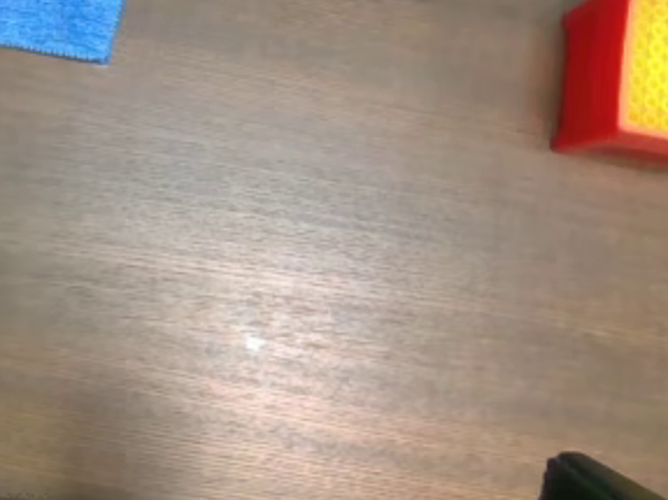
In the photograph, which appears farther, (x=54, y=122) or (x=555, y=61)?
(x=555, y=61)

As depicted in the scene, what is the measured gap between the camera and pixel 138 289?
38.5cm

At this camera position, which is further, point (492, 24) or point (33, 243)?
point (492, 24)

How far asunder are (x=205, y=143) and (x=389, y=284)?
0.415ft

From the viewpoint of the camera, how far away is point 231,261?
1.314 feet

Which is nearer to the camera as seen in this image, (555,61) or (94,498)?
(94,498)

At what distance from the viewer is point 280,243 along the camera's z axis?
0.409 m

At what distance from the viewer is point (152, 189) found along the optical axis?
15.33 inches

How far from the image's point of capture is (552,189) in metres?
0.459

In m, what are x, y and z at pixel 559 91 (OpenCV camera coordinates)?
(0.125, -0.091, 0.461)

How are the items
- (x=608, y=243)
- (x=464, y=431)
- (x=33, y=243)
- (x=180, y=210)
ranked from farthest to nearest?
1. (x=608, y=243)
2. (x=464, y=431)
3. (x=180, y=210)
4. (x=33, y=243)

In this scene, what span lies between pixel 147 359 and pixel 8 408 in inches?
2.96

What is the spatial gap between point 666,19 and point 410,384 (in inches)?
8.94

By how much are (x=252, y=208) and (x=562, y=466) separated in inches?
12.67

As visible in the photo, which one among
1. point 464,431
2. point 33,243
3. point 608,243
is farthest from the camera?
point 608,243

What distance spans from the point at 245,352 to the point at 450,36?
212 mm

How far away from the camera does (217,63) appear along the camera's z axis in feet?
1.321

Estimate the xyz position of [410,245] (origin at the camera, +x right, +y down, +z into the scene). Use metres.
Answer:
(0.040, -0.003, 0.432)

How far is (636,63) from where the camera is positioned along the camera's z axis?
0.408 meters

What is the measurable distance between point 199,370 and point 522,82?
245mm

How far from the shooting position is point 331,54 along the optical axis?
0.422 metres

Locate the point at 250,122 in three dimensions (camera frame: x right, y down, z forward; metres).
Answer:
(-0.046, -0.069, 0.407)

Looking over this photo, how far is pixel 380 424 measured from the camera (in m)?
0.422
